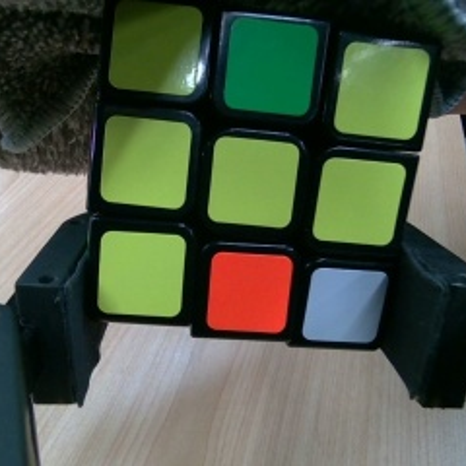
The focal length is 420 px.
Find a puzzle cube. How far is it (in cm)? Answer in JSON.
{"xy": [257, 179], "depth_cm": 7.8}
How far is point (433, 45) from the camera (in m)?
0.07
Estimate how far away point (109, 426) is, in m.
0.18
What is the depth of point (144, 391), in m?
0.20
